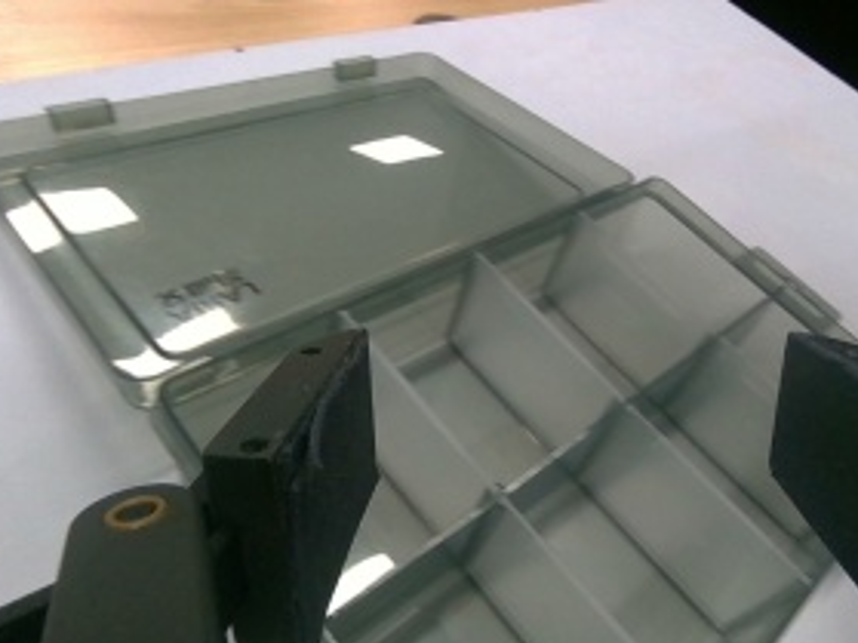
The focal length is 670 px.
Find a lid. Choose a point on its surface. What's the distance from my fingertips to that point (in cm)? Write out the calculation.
Where the fingertips would meet: pixel (567, 381), depth ≈ 11.2 cm
Lid: pixel (216, 207), depth ≈ 24.1 cm
Forward = object depth − fingertip depth = 24.1 − 11.2 = 12.9 cm
Right of the fingertips ≈ -11.5 cm
Down from the fingertips ≈ -6.1 cm
Total distance = √(forward² + right² + down²) = √(12.9² + (-11.5)² + (-6.1)²) = 18.3 cm
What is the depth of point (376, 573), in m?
0.177
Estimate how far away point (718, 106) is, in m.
0.403
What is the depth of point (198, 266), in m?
0.223
